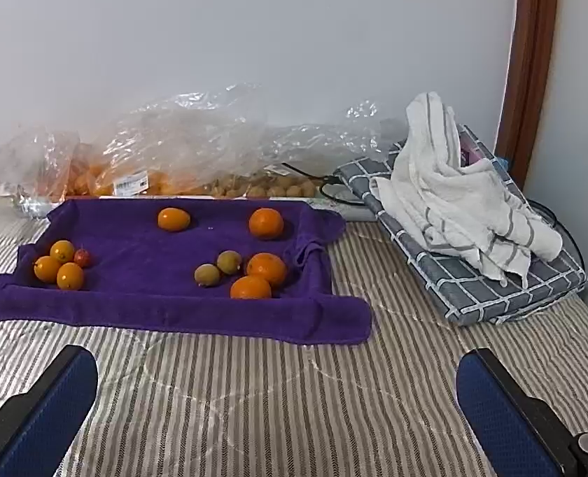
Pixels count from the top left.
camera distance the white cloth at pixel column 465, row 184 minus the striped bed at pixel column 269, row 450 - 17.1 centimeters
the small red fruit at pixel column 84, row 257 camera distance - 46.7 centimeters
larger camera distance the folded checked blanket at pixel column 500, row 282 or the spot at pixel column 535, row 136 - the spot at pixel column 535, row 136
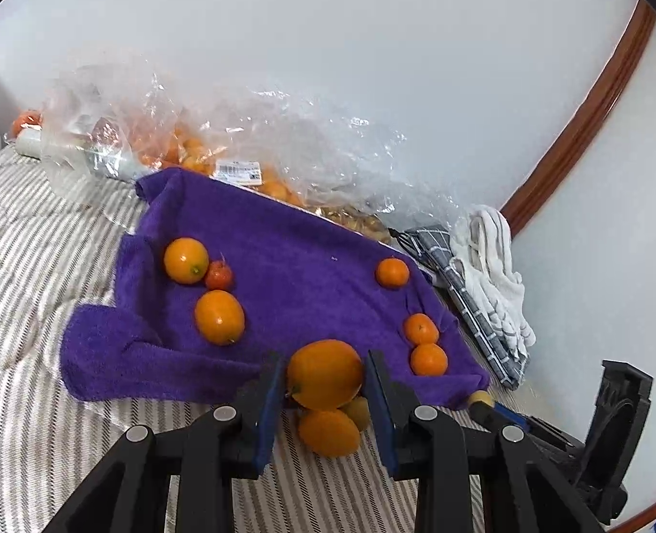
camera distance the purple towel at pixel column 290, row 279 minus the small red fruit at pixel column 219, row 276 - 7.2 centimeters
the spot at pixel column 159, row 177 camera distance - 23.3 centimeters
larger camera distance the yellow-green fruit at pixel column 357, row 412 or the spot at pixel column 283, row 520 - the yellow-green fruit at pixel column 357, row 412
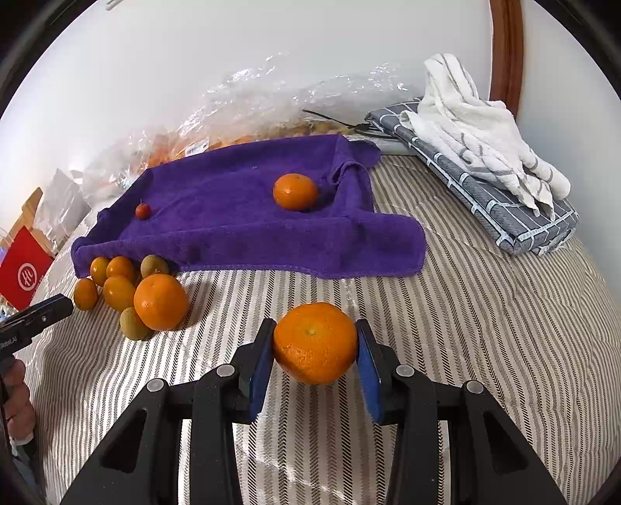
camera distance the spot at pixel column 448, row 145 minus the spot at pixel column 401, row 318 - 7.5 centimeters
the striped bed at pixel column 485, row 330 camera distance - 12.9 centimeters
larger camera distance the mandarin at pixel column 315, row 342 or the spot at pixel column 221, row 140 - the spot at pixel column 221, row 140
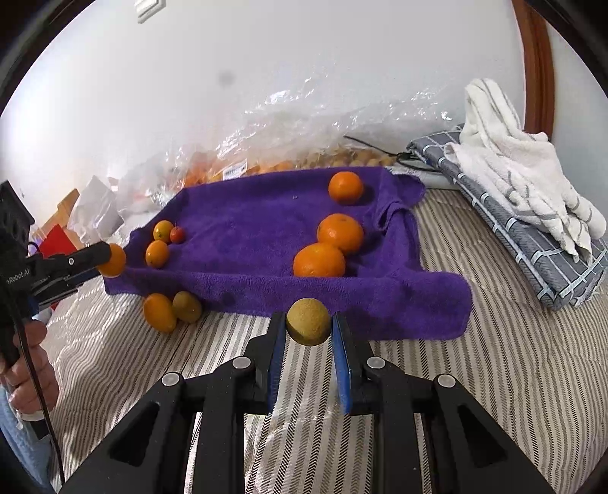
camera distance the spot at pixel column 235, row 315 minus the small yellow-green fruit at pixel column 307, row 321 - 7.3 centimeters
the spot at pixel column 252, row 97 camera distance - 37.5 centimeters
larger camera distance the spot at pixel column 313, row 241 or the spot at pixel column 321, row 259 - the spot at pixel column 313, row 241
